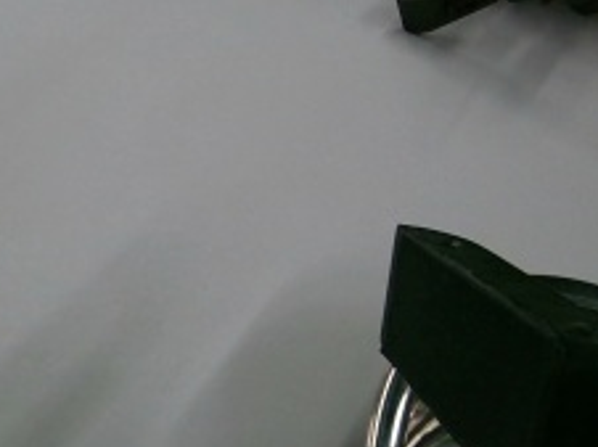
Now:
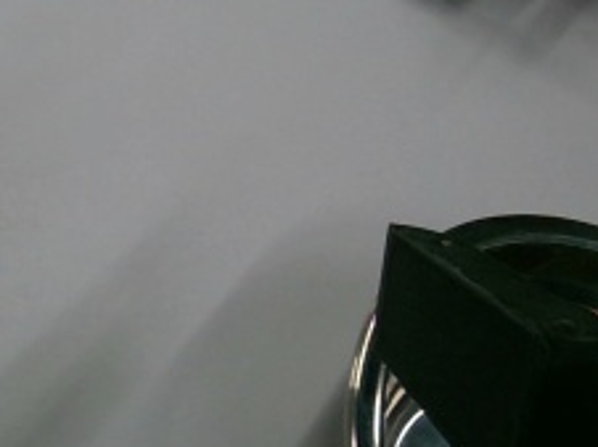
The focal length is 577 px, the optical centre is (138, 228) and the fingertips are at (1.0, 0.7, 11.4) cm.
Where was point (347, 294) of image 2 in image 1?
[354, 345]
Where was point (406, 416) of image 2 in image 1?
out of view
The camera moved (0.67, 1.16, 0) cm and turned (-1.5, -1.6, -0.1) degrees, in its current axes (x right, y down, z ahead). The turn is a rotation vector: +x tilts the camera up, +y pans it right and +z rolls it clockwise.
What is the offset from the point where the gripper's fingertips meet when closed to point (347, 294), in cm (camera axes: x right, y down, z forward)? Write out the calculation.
Match in image 1: (354, 345)
Lens distortion: small
Without the rotation = (354, 345) rotated by (1.5, 1.6, 0.1) degrees = (371, 331)
Shift in y = 331 − 294 = 37 px
Pixels from centre = 331 − 228 = 103 px
Depth = (focal length × move down − pixels from centre × move ahead) / shift = (577 × 1.16 − 103 × 0) / 37 = (669.32 − 0) / 37 = 669.32 / 37 = 18.1 cm
Right of the camera = (x − centre x) × depth / focal length = (347 − 138) × 18.1 / 577 = 6.6 cm
Down from the camera = (y − centre y) × depth / focal length = (294 − 228) × 18.1 / 577 = 2.1 cm
From the fingertips = (right, down, depth) − fingertips = (6.6, 2.1, 18.1) − (1.0, 0.7, 11.4) = (5.6, 1.4, 6.7) cm
Between the fingers? no
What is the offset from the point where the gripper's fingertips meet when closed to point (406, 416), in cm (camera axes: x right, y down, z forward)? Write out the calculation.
Match in image 1: out of view, so can't triangulate
Estimated depth ≈ 15.1 cm
Right of the camera = (x − centre x) × depth / focal length = (406 − 138) × 15.1 / 577 = 7.0 cm
Down from the camera = (y − centre y) × depth / focal length = (416 − 228) × 15.1 / 577 = 4.9 cm
From the fingertips = (right, down, depth) − fingertips = (7.0, 4.9, 15.1) − (1.0, 0.7, 11.4) = (6.0, 4.2, 3.7) cm
Between the fingers? no
